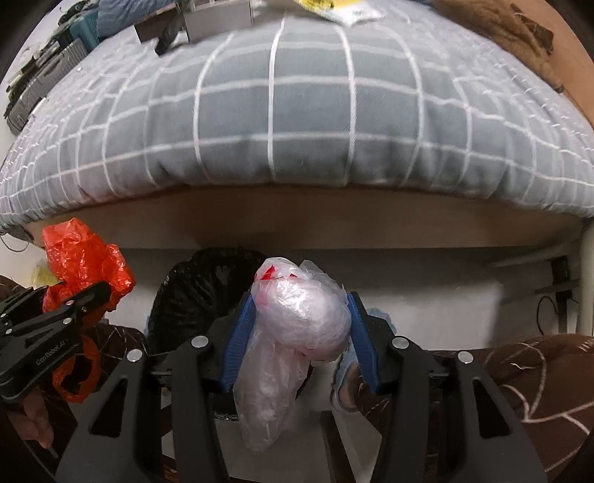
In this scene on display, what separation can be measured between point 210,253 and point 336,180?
26.4cm

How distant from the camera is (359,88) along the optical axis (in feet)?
0.37

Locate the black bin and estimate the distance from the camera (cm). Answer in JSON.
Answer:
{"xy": [193, 289], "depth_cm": 38.1}

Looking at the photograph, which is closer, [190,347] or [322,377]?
[190,347]

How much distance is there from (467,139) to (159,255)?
0.76 m

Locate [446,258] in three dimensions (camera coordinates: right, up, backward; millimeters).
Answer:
(424, -48, -580)

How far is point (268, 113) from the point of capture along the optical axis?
0.396 ft

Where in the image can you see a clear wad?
[304, 319]

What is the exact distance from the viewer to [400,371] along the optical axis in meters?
0.06

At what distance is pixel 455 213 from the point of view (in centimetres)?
23.0

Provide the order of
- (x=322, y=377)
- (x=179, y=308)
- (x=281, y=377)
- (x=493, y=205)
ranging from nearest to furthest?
(x=281, y=377), (x=493, y=205), (x=179, y=308), (x=322, y=377)

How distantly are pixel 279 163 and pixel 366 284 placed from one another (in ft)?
1.60

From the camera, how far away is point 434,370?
0.06m

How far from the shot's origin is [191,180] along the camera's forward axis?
0.15 m

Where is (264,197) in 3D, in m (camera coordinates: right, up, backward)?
(-0.035, 0.042, -0.209)

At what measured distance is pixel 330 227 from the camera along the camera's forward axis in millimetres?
276

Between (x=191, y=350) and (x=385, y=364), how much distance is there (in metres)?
0.07

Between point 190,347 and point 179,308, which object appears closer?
point 190,347

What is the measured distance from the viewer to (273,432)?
9.2 cm
